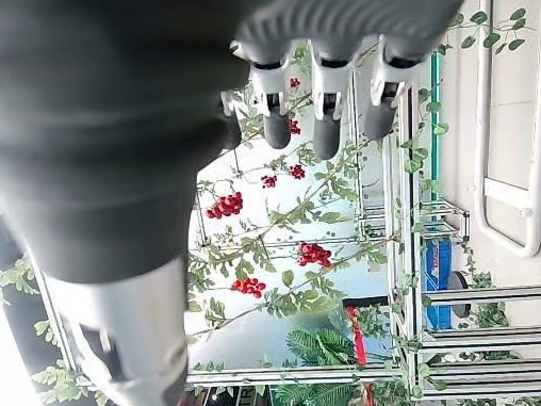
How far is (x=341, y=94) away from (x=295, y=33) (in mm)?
74

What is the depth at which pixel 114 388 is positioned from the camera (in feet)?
0.235

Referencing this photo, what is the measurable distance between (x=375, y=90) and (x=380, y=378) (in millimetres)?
1084

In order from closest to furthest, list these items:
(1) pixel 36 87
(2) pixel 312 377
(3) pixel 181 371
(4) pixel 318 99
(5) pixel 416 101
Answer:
(1) pixel 36 87 < (3) pixel 181 371 < (4) pixel 318 99 < (5) pixel 416 101 < (2) pixel 312 377

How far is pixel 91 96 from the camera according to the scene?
51 millimetres

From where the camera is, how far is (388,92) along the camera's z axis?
14.0cm

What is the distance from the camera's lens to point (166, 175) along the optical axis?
6.2 centimetres

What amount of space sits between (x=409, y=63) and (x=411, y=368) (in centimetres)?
105.6

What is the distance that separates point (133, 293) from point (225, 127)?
3.8 centimetres

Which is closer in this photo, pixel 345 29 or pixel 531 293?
pixel 345 29

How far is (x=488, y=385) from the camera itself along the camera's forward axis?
0.907 m

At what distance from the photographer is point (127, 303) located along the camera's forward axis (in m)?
0.065

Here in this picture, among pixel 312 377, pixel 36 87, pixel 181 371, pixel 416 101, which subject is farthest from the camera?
pixel 312 377

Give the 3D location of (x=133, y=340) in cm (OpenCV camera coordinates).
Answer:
(-2.8, 2.8, 6.8)

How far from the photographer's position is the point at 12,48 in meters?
0.047

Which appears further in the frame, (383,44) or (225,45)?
(383,44)

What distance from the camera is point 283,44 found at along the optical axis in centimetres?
9.7

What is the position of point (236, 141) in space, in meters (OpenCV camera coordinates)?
(-0.013, -0.025, 0.137)

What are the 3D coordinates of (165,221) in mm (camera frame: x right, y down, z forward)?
(-20, 4, 66)

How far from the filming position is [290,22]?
0.265 ft

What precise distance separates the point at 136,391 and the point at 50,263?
0.034 metres

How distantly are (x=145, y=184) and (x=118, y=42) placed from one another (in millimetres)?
22

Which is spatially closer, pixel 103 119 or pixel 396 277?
pixel 103 119
